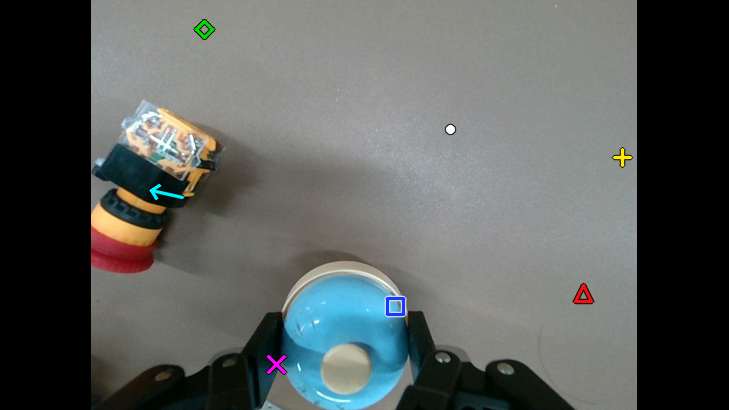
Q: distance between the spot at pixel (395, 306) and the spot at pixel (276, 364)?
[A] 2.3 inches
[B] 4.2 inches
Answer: A
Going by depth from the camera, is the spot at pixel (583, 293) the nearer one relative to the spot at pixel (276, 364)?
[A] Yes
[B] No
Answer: B
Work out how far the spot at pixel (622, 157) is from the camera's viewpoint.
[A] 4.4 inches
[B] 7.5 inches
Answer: B
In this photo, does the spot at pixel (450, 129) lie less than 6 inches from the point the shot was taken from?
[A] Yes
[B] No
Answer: B
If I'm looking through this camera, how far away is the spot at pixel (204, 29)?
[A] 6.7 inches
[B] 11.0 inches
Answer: A
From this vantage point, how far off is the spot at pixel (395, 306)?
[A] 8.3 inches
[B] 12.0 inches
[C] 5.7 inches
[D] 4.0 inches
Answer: C
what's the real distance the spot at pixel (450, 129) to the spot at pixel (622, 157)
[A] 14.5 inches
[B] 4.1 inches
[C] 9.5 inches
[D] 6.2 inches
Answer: B
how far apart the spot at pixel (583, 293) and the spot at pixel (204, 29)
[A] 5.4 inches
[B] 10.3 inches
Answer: B
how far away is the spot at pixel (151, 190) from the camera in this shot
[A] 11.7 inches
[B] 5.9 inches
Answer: B
